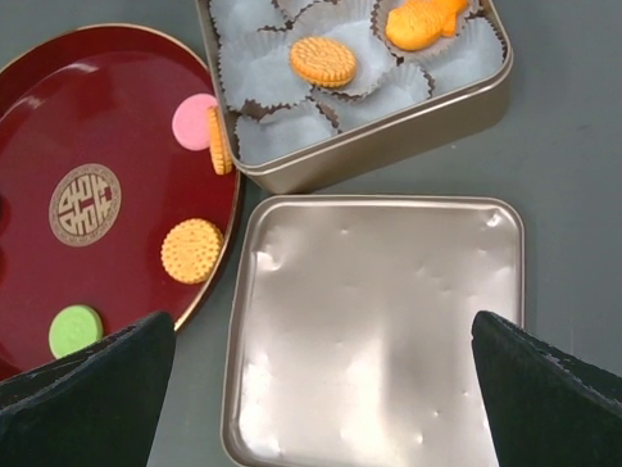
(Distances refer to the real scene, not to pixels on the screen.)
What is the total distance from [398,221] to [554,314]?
0.115m

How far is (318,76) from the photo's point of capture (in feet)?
1.179

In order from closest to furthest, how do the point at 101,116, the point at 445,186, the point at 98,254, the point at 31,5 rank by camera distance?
the point at 445,186
the point at 98,254
the point at 101,116
the point at 31,5

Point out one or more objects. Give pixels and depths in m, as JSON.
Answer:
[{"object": "lid", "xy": [373, 393], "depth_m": 0.317}, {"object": "gold emblem", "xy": [85, 204], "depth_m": 0.423}, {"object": "cookies", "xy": [323, 59], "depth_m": 0.364}, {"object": "tin", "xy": [373, 155], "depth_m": 0.335}, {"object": "red plate", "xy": [54, 86], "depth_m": 0.469}]

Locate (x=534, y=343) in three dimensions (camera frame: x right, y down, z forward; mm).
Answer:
(51, 25, 112)

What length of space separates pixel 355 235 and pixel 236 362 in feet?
0.399

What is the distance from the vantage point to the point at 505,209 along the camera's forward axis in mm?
319

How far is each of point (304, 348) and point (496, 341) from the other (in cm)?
22.5

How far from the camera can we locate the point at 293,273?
1.165ft

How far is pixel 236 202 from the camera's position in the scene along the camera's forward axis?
35.5cm

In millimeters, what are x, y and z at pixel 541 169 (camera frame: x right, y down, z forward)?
(151, -41, 321)

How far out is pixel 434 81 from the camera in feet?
1.098

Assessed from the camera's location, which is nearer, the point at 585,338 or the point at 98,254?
the point at 585,338

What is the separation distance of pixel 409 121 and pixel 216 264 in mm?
161

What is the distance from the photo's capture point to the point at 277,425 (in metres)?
0.331

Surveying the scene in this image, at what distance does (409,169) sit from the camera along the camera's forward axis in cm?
34.9

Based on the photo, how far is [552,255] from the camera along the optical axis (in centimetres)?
30.6
